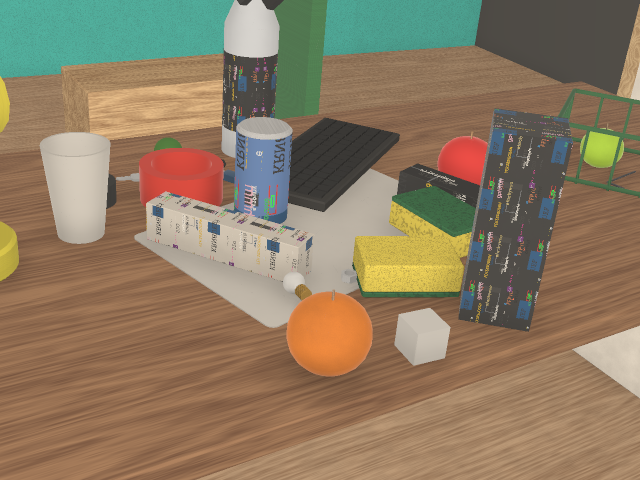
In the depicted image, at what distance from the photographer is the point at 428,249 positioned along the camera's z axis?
899mm

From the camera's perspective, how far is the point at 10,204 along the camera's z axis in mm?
1006

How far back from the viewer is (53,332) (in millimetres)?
778

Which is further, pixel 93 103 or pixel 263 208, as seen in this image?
pixel 93 103

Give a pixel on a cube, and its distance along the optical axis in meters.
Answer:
[422, 336], 0.762 meters

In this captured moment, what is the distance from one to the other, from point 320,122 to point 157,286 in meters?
0.53

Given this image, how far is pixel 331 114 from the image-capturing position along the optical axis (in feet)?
4.57

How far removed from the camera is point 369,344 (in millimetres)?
733

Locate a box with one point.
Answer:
[514,217]

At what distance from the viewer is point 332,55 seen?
4.90 metres

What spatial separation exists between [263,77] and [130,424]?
603mm

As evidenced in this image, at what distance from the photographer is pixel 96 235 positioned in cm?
93.9

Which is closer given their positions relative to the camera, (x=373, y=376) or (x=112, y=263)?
(x=373, y=376)

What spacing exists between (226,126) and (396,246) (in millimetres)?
394

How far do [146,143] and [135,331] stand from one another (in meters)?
0.49

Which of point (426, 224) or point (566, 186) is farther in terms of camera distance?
point (566, 186)

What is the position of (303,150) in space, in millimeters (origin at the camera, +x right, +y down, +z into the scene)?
(-24, -129, 1189)

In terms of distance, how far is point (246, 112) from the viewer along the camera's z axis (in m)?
1.16

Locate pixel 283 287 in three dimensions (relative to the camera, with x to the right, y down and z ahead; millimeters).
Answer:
(-39, 51, 880)
